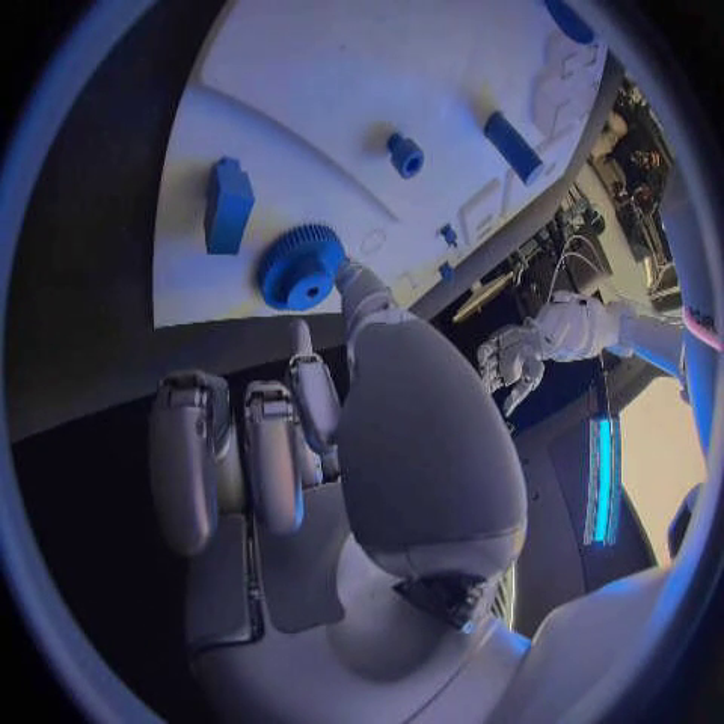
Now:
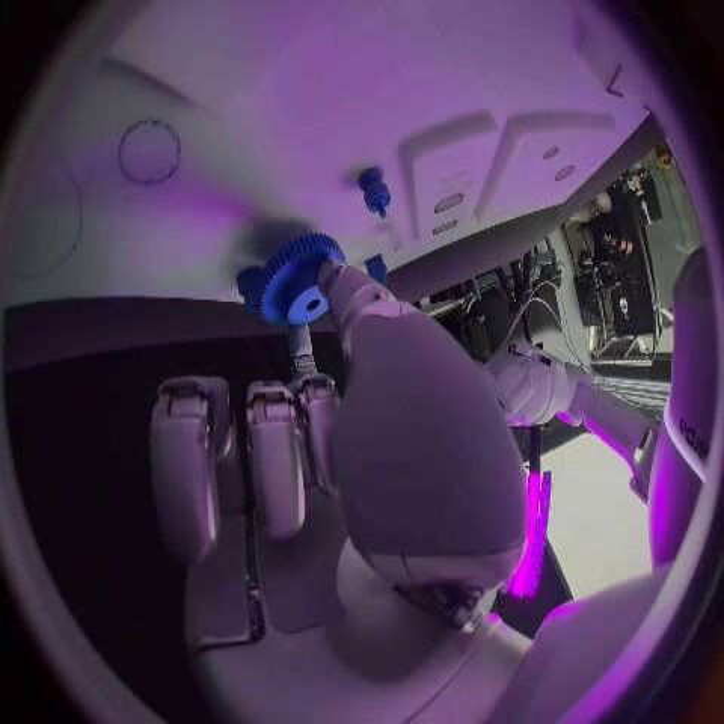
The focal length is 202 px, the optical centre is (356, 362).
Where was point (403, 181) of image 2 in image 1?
[460, 224]
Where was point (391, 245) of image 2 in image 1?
[455, 255]
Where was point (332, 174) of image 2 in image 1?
[430, 234]
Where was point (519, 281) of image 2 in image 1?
[556, 239]
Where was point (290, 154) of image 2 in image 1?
[417, 233]
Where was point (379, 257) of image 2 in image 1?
[446, 263]
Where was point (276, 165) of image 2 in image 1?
[411, 238]
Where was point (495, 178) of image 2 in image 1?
[507, 199]
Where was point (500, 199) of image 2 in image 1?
[513, 204]
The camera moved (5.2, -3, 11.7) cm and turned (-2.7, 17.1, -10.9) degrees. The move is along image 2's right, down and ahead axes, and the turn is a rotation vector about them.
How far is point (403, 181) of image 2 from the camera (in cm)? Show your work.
Match in image 1: (460, 224)
Lens distortion: too large to triangulate
Depth by eye ~ 10.4 cm
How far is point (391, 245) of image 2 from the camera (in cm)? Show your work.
Match in image 1: (455, 255)
Lens distortion: too large to triangulate
Depth by eye ~ 18.4 cm
